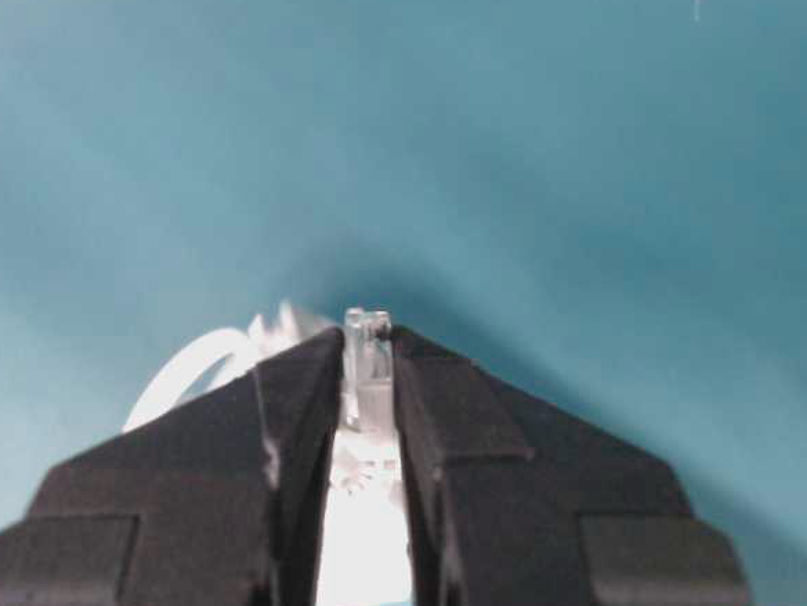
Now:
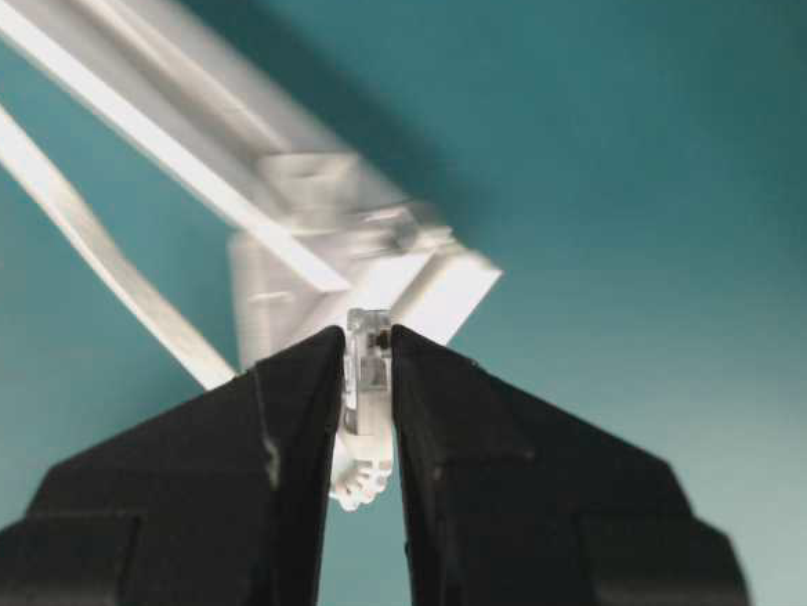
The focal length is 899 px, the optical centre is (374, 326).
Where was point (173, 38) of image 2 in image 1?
out of view
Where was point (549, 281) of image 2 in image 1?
out of view
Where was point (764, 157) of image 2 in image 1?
out of view
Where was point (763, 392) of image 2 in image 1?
out of view
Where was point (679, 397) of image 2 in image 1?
out of view
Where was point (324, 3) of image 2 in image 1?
out of view
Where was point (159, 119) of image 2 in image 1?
out of view
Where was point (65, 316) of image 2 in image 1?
out of view
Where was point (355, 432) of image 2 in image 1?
moved
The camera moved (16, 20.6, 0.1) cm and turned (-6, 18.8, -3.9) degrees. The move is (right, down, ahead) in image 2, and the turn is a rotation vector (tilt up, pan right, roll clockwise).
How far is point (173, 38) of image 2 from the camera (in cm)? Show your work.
Same point in image 1: out of view, so can't triangulate
Depth ≈ 21.5 cm
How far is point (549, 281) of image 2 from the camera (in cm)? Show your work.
Same point in image 1: out of view, so can't triangulate
Depth ≈ 26.9 cm
